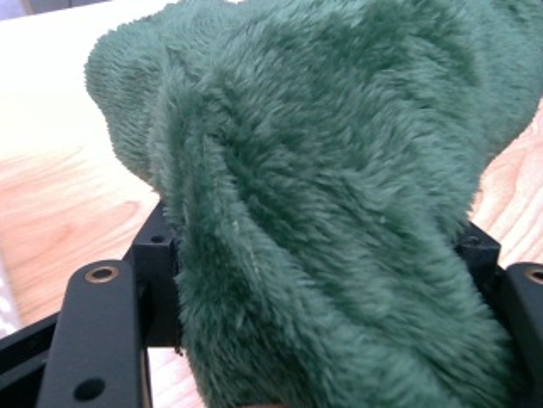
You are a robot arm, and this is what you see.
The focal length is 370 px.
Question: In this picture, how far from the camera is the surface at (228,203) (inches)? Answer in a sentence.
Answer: The surface at (228,203) lies at roughly 2.6 inches from the camera.

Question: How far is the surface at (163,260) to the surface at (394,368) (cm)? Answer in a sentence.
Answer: The real-world distance between the surface at (163,260) and the surface at (394,368) is approximately 4.8 centimetres.

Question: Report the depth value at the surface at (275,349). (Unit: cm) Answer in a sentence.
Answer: The distance between the lens and the surface at (275,349) is 6.2 centimetres.

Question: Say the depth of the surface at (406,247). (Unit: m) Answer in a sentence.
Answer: Relative to the camera, the surface at (406,247) sits at a depth of 0.065 metres.

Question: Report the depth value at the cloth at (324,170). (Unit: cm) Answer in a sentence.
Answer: The estimated depth of the cloth at (324,170) from the camera is 6.6 centimetres.

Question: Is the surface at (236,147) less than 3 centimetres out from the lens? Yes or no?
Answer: no

